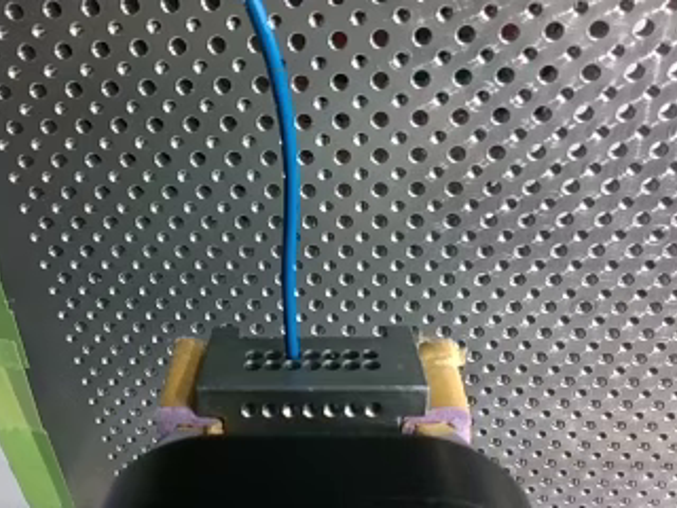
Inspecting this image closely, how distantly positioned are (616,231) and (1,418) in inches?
17.80

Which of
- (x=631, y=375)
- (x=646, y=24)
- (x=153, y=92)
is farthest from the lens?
(x=631, y=375)

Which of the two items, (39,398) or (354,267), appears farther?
(39,398)

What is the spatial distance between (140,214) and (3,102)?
0.304 feet

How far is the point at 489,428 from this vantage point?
0.451 meters

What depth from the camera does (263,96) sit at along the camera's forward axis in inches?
12.97

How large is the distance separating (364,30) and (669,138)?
0.162 meters

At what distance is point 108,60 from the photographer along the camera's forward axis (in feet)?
1.063

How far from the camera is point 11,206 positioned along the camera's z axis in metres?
0.375

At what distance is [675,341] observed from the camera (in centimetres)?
40.0

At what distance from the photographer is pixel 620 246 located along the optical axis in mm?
366

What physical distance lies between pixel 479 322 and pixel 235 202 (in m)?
0.168

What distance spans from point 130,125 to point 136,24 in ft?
0.177

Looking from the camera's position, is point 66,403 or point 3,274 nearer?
point 3,274

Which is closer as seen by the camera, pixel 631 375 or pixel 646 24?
pixel 646 24

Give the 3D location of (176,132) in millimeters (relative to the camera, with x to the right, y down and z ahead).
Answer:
(-88, -66, 343)

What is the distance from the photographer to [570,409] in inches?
17.16

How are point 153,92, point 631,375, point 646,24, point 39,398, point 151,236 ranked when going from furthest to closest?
point 39,398 → point 631,375 → point 151,236 → point 153,92 → point 646,24

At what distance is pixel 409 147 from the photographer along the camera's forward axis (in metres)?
0.341

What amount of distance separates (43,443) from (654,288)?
1.477 feet

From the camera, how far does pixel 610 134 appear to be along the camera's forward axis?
33.2cm

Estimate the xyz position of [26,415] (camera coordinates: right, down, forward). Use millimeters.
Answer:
(-239, 124, 476)

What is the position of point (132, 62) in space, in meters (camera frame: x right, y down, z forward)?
(-0.105, -0.098, 0.324)
